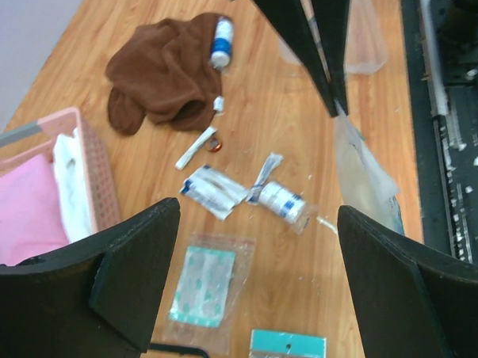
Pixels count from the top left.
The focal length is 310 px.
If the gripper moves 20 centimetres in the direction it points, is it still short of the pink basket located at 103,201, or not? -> Nope.
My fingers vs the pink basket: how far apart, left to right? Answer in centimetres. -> left 20.4
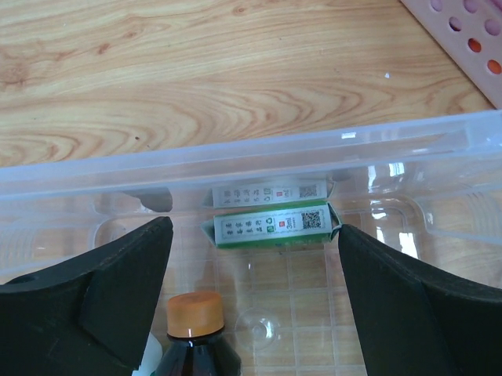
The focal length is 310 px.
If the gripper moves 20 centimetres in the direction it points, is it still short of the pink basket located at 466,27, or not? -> Nope.
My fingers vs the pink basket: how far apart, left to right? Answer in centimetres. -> right 10.4
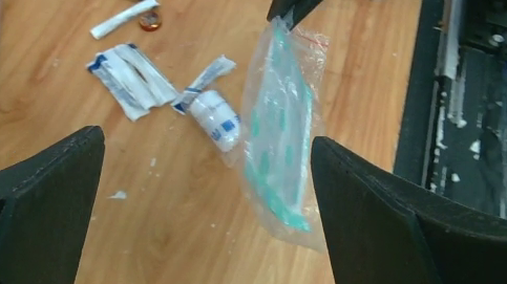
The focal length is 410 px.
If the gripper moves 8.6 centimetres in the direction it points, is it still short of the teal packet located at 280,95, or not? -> Nope.
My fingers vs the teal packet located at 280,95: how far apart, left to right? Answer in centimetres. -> right 3.4
